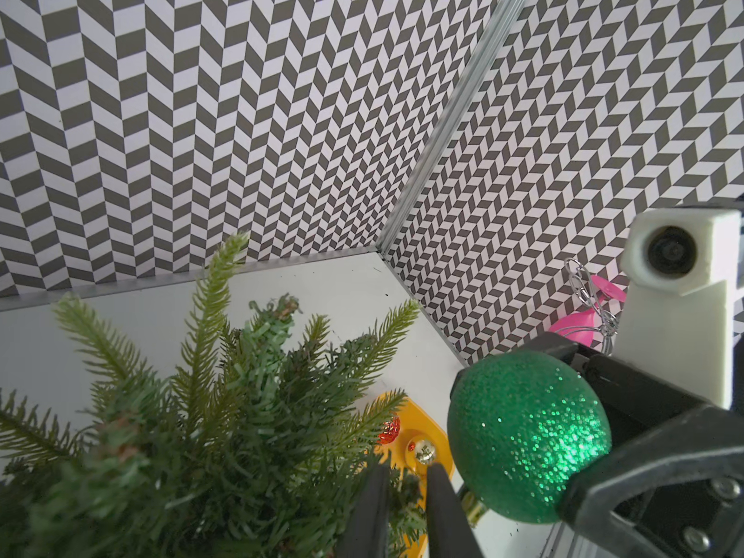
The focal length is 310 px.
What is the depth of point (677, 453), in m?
0.10
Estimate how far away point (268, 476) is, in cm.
11.5
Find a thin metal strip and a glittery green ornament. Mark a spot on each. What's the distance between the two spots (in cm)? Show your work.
Thin metal strip: at (492, 43), depth ≈ 58.5 cm
Glittery green ornament: at (529, 431), depth ≈ 10.0 cm
Offset across the image ≈ 50.7 cm
Depth offset = 58.5 − 10.0 = 48.5 cm
Straight-line distance = √(offset across the image² + depth offset²) = √(50.7² + 48.5²) = 70.2 cm
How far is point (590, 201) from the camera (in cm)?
56.1
